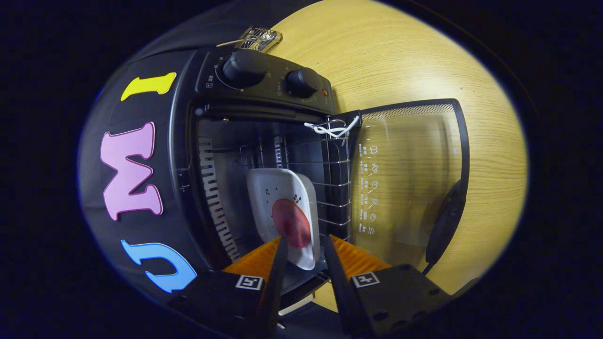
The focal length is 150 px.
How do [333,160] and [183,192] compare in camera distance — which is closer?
[183,192]

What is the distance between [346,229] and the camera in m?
0.17

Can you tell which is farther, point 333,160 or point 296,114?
point 333,160

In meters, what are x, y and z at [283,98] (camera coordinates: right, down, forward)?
(-0.018, -0.071, 0.109)

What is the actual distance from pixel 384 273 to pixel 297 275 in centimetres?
16.5

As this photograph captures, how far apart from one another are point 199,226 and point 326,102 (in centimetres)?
17.7

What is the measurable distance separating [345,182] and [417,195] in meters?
0.09

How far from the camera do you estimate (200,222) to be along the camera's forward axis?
0.08m

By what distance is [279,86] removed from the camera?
0.10m

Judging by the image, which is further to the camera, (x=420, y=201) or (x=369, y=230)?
(x=369, y=230)

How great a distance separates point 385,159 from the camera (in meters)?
0.17

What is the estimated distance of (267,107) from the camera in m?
0.11

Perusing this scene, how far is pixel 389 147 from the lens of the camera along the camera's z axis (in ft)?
0.54

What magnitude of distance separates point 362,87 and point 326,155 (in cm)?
12.7

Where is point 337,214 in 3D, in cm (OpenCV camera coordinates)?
(3.7, 5.2, 17.4)

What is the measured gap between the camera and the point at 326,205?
0.603 ft

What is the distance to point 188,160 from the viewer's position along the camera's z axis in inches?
2.69
